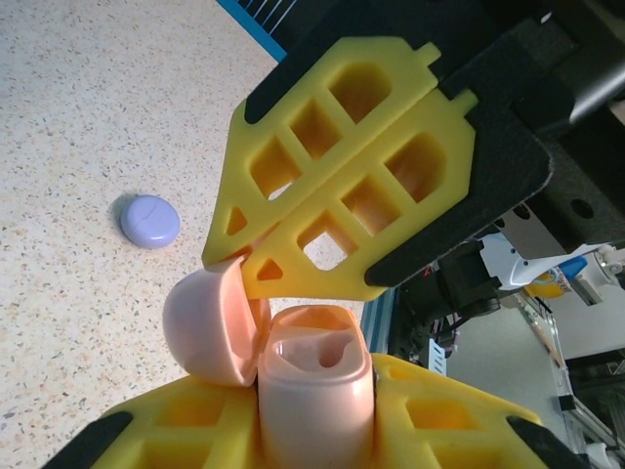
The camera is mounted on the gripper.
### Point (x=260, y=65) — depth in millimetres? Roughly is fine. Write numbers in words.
Five hundred eighty-seven millimetres.

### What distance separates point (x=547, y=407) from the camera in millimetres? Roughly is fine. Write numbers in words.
Seven hundred nineteen millimetres.

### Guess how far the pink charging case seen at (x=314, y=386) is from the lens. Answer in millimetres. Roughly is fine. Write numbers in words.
Fifty-eight millimetres.

